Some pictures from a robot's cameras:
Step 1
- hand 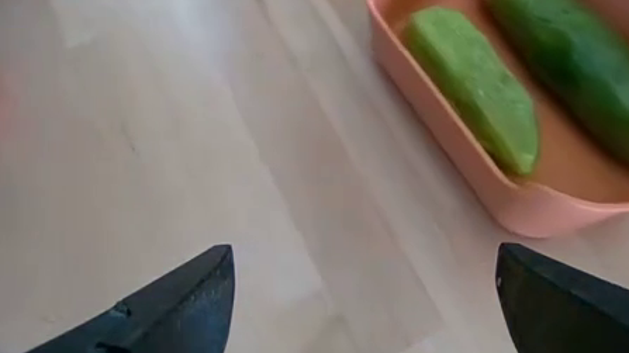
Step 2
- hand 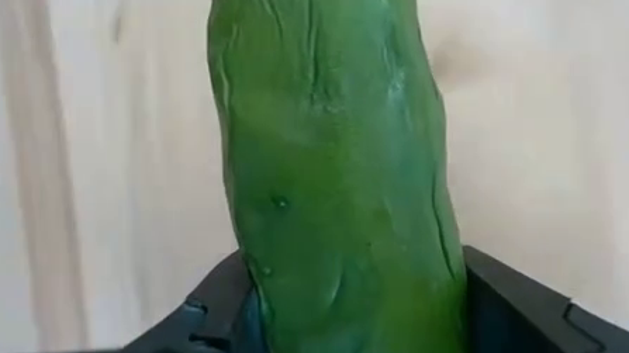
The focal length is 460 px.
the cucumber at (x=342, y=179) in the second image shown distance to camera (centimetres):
8.1
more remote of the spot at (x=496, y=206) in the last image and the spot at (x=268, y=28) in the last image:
spot at (x=496, y=206) in the last image
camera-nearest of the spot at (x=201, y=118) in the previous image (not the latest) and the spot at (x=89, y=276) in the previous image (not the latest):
spot at (x=89, y=276) in the previous image (not the latest)
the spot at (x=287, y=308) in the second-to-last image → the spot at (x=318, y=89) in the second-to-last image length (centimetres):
14.6
